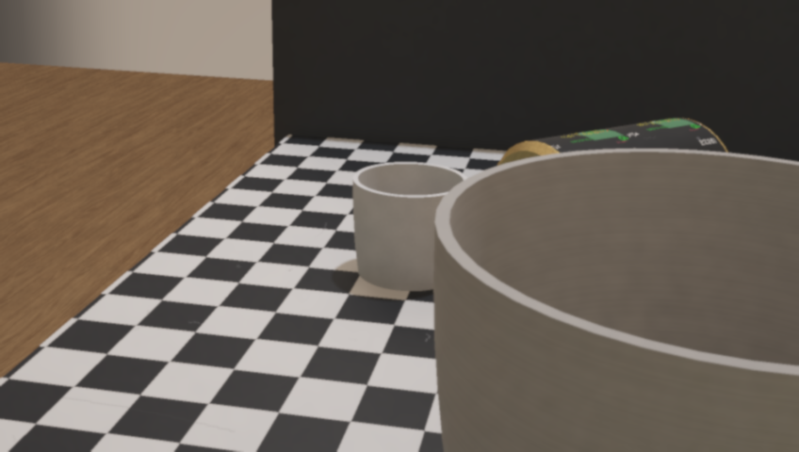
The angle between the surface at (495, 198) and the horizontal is 89°.
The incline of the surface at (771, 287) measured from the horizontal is 85°.
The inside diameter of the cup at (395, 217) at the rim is 0.05 metres.
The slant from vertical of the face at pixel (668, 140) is 65°.
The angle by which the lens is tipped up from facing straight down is 70°.
